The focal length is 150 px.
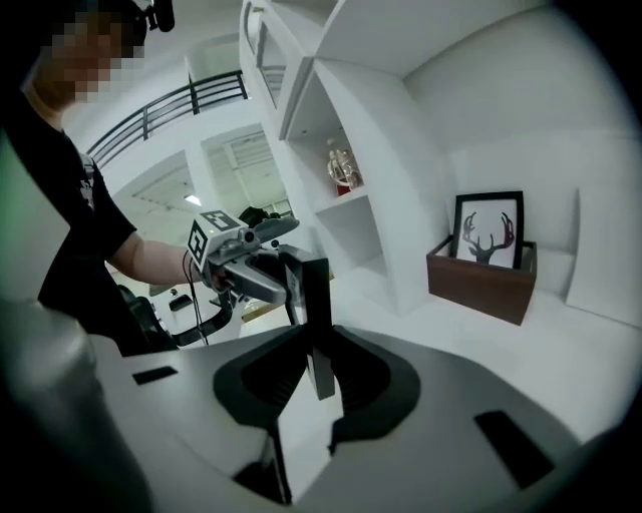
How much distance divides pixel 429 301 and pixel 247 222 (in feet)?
4.199

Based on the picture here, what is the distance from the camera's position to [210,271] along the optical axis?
18.8 cm

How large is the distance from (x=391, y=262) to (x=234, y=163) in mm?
3130

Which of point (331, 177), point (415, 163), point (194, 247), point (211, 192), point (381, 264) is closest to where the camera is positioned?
point (194, 247)

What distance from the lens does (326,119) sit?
1.122 feet

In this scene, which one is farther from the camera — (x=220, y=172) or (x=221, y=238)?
(x=220, y=172)

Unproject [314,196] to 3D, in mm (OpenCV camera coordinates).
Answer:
(-27, -179, 456)

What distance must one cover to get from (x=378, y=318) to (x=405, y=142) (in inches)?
13.89

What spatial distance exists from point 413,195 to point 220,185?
3.307 metres

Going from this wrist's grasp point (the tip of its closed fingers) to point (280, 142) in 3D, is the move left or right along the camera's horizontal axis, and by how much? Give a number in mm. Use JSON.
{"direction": "left", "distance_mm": 367}

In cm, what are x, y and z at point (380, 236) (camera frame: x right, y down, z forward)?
(9.3, -2.8, 23.7)

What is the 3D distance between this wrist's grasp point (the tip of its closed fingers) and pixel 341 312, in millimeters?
275

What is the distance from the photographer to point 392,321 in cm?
27.4

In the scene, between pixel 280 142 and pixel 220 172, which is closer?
pixel 280 142

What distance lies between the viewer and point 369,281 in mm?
434

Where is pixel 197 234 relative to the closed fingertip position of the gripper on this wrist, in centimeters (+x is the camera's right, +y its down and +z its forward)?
(-18.2, -8.2, 8.1)

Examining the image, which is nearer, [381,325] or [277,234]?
[381,325]

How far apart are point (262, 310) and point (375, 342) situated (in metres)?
0.755

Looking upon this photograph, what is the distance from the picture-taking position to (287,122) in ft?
1.066

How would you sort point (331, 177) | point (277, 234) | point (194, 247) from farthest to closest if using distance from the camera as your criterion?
point (277, 234) > point (331, 177) > point (194, 247)

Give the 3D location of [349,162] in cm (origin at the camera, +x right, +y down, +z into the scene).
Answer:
(4.6, -16.1, 24.1)

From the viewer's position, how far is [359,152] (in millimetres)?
194

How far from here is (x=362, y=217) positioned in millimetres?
524

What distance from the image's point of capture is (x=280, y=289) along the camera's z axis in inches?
6.73

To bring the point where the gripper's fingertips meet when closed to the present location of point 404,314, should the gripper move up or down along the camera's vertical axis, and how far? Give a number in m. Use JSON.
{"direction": "down", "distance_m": 0.068}

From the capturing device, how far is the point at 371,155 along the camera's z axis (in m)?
0.199

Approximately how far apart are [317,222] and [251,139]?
2.845m
